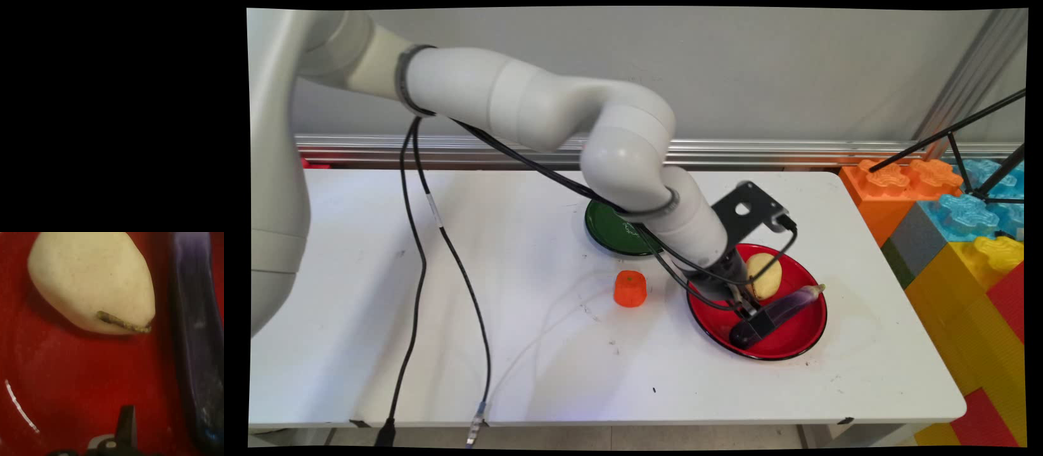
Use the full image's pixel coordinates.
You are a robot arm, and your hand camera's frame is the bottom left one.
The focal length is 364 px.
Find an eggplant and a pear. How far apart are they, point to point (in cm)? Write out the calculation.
Eggplant: at (204, 357), depth ≈ 25.7 cm
Pear: at (93, 272), depth ≈ 22.9 cm
Gap in the image plane ≈ 9.1 cm
Depth gap = 25.7 - 22.9 = 2.8 cm
Total distance = sqrt(gap in the image plane^2 + depth gap^2) = sqrt(9.1^2 + 2.8^2) = 9.5 cm
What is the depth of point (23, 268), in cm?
27.6
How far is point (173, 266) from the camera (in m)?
0.270
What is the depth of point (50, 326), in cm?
27.9
